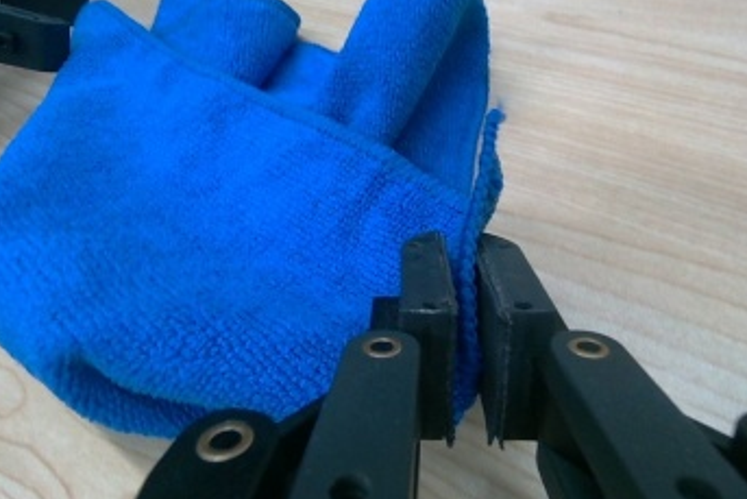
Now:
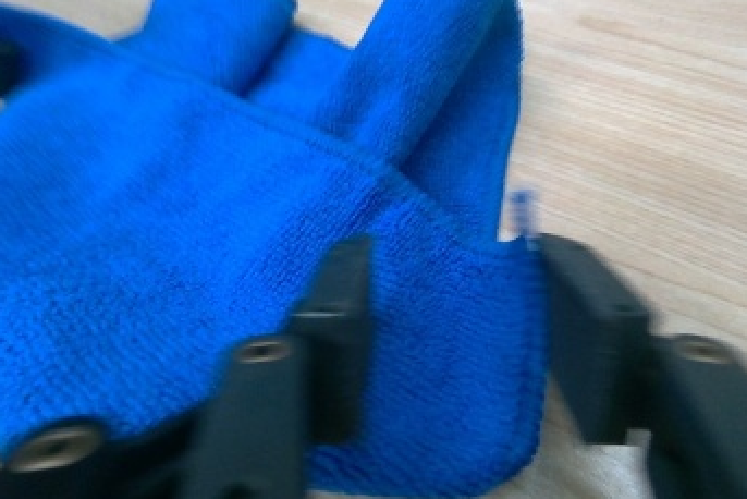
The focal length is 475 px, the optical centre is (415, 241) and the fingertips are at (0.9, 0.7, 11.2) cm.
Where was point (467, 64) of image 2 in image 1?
[438, 62]
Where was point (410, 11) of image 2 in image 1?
[385, 19]
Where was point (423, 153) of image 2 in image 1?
[402, 144]
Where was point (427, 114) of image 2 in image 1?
[405, 112]
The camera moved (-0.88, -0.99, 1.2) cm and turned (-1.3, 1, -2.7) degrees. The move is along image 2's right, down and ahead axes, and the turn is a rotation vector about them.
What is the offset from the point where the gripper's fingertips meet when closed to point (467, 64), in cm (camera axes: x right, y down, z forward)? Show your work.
Same point in image 1: (438, 62)
Lens distortion: small
With the camera's turn undone = (438, 62) rotated by (1.3, -1, 2.7) degrees = (439, 51)
Shift in x = 439 - 467 = -28 px
Pixels from centre = 439 - 415 = 24 px
Depth = (focal length · move right - pixels from centre · move ahead) / shift = (475 · (-0.88) - 24 · 1.2) / (-28) = (-418 - 28.8) / (-28) = -446.8 / (-28) = 16.0 cm
Right of the camera = (x - centre x) · depth / focal length = (467 - 415) · 16.0 / 475 = 1.8 cm
Down from the camera = (y - centre y) · depth / focal length = (64 - 241) · 16.0 / 475 = -6.0 cm
From the fingertips = (right, down, depth) - fingertips = (1.8, -6.0, 16.0) - (0.9, 0.7, 11.2) = (0.9, -6.7, 4.8) cm
Between the fingers? no
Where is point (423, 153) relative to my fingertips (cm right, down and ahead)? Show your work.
Same point in image 1: (402, 144)
Lens distortion: small
With the camera's turn undone = (402, 144) rotated by (1.3, -1, 2.7) degrees = (398, 132)
Shift in x = 398 - 423 = -25 px
Pixels from centre = 398 - 415 = -17 px
Depth = (focal length · move right - pixels from centre · move ahead) / shift = (475 · (-0.88) - (-17) · 1.2) / (-25) = (-418 - (-20.4)) / (-25) = -397.6 / (-25) = 15.9 cm
Right of the camera = (x - centre x) · depth / focal length = (423 - 415) · 15.9 / 475 = 0.3 cm
Down from the camera = (y - centre y) · depth / focal length = (153 - 241) · 15.9 / 475 = -2.9 cm
From the fingertips = (right, down, depth) - fingertips = (0.3, -2.9, 15.9) - (0.9, 0.7, 11.2) = (-0.6, -3.6, 4.7) cm
Between the fingers? no
